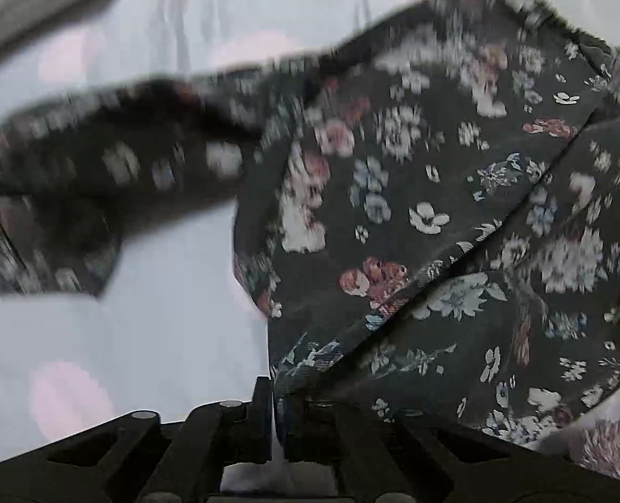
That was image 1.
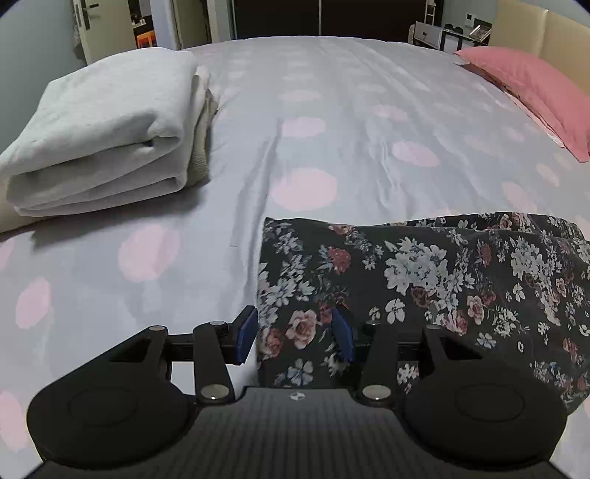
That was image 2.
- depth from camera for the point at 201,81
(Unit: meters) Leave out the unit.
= 0.365
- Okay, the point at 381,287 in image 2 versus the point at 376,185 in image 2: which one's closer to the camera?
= point at 381,287 in image 2
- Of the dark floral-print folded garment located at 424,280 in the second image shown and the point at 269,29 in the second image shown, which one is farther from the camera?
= point at 269,29 in the second image shown
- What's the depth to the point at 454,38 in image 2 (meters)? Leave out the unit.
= 1.117
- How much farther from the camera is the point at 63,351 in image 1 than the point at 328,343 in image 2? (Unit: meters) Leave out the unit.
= 0.067
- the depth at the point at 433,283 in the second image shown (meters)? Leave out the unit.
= 0.196
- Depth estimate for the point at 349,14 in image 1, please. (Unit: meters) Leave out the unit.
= 0.294
